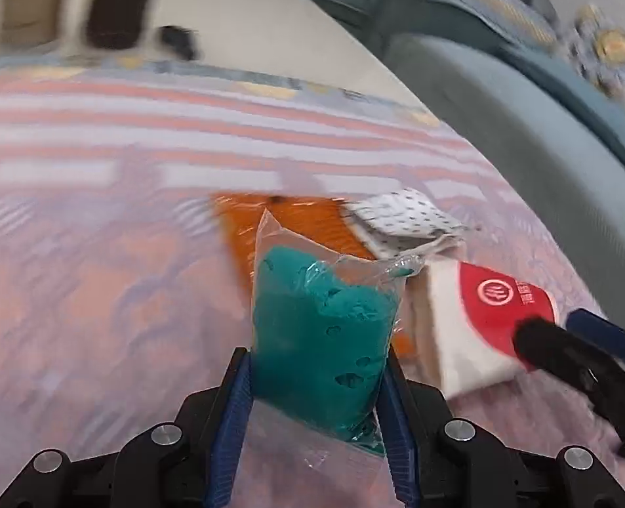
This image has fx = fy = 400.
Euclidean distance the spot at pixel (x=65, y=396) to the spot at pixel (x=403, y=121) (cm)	39.1
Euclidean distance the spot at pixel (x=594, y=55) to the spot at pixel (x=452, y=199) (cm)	121.2
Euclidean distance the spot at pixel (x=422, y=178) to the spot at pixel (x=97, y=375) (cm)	28.0
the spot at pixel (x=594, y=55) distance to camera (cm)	97.4
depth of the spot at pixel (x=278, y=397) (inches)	4.3
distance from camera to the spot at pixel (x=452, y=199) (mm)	320
